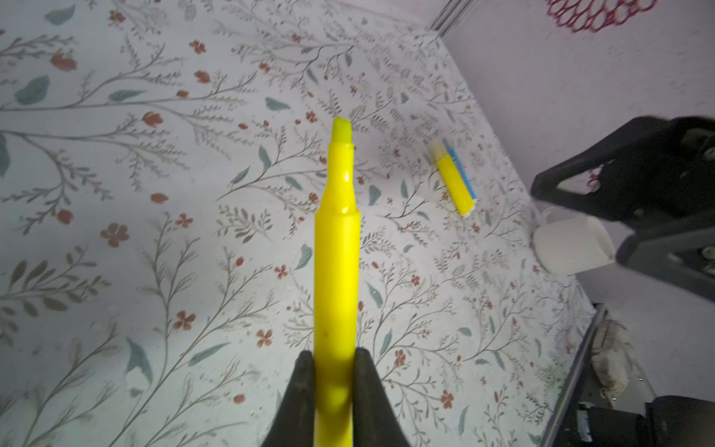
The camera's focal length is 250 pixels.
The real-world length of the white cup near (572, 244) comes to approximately 136 mm.
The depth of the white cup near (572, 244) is 431 mm.
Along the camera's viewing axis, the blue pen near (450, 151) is 422 mm out.
